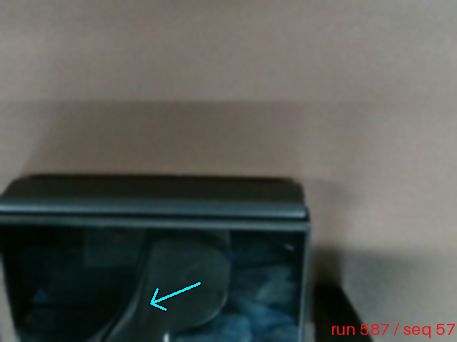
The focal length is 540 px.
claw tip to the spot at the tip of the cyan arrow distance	1.4 inches
